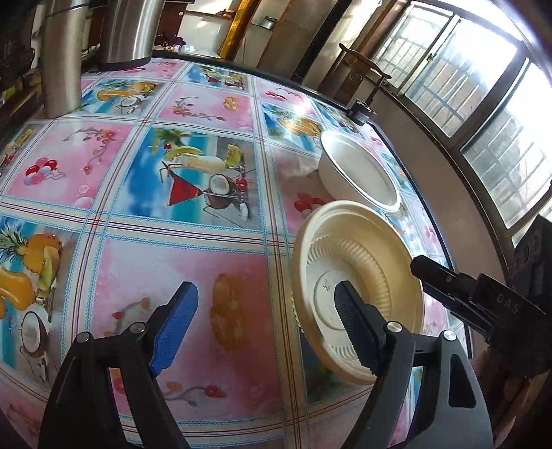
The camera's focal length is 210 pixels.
The spot at (x=375, y=319) and the spot at (x=281, y=132): which of them is farther from the lens?

the spot at (x=281, y=132)

Please determine whether the spot at (x=342, y=309) is closer to the camera than the spot at (x=290, y=203).

yes

What depth would a depth sensor at the camera report for the spot at (x=221, y=92)?

30.2 centimetres

Pick the nearer of the spot at (x=325, y=107) and the spot at (x=277, y=69).

the spot at (x=325, y=107)

